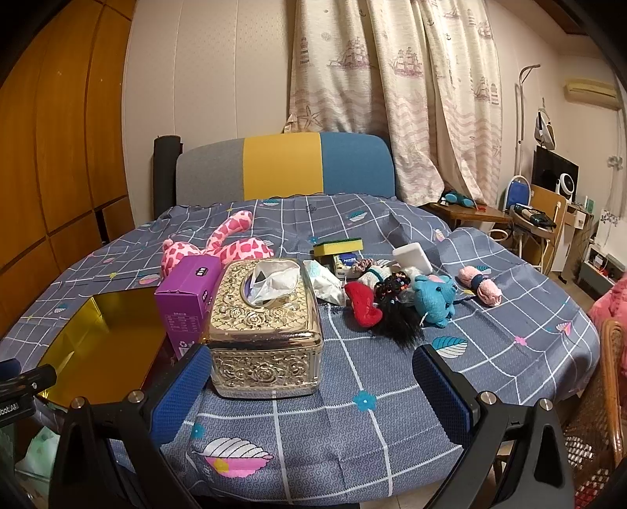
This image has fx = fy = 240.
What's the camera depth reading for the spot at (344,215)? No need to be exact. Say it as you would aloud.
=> Eight hundred seventeen millimetres
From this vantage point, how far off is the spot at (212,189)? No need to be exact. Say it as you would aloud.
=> One thousand forty-eight millimetres
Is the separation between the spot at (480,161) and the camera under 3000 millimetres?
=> Yes
